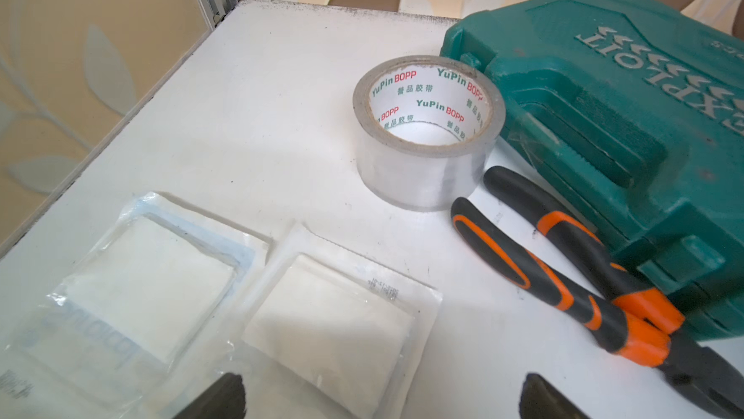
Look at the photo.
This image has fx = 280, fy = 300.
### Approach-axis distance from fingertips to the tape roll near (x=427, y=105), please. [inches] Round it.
Around 7 inches

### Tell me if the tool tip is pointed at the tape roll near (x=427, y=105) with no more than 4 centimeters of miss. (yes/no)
No

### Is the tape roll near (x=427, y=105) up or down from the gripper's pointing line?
Up

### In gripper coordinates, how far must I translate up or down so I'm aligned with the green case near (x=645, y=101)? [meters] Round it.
Up: 0.08 meters

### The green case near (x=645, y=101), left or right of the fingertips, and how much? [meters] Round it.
Right: 0.15 meters

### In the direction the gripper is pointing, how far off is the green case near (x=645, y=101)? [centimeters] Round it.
Around 12 centimeters

